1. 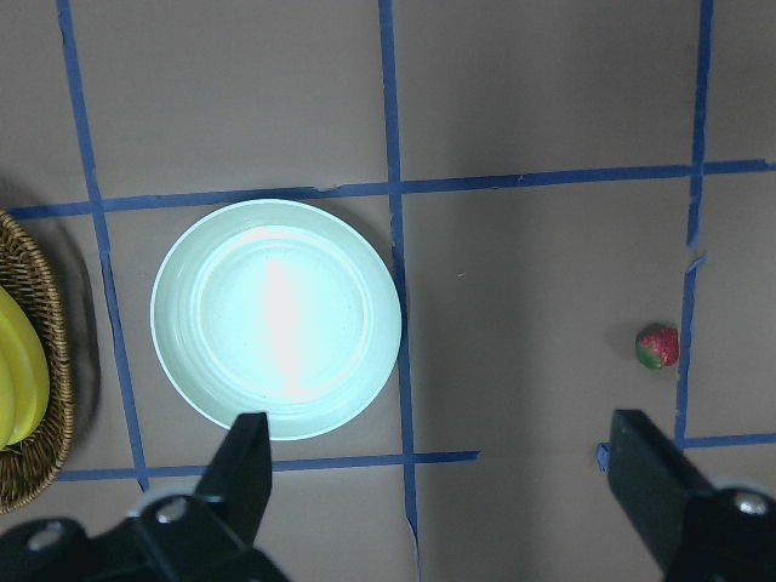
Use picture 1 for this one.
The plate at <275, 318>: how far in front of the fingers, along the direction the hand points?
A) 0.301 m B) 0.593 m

A

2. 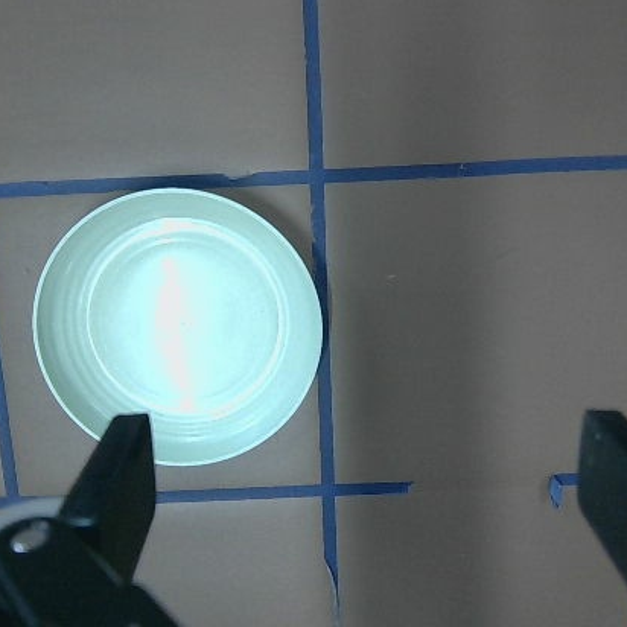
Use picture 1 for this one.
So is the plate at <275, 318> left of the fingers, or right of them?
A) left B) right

A

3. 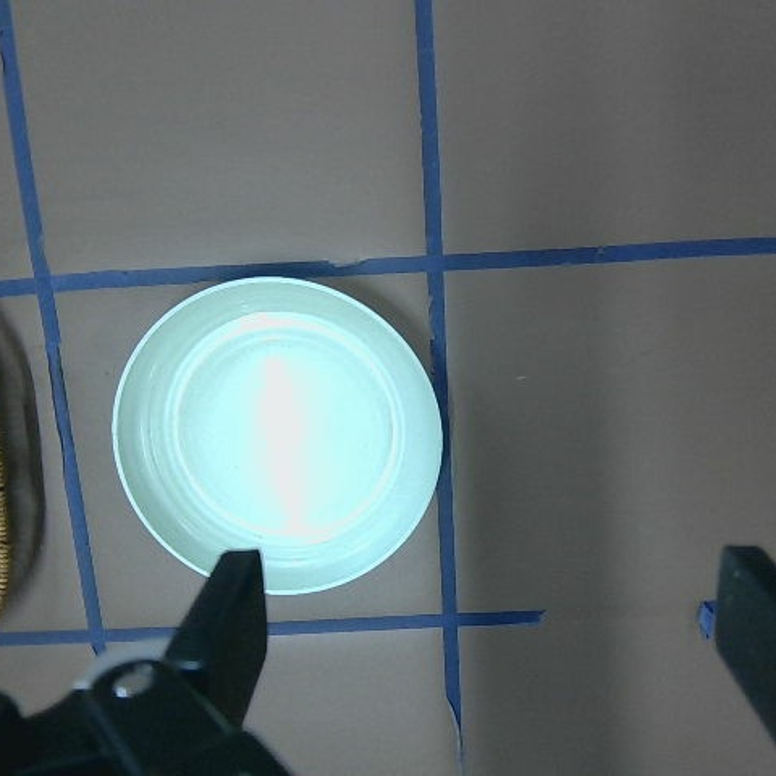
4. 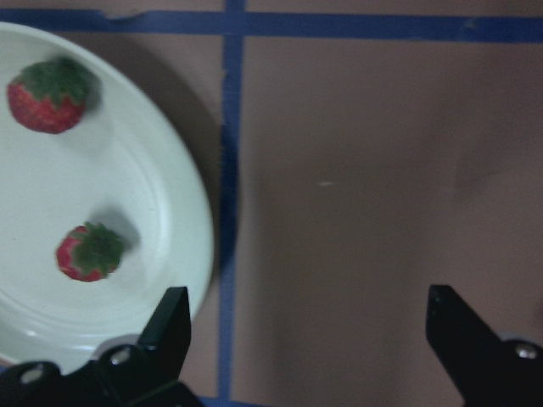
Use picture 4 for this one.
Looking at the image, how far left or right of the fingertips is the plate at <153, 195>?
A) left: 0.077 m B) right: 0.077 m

A

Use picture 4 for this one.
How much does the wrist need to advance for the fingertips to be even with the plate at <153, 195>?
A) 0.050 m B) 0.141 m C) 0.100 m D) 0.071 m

A

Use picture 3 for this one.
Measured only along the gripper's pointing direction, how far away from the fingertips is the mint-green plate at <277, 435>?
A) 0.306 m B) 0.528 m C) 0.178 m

A

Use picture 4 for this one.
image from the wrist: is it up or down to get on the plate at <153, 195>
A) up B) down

A

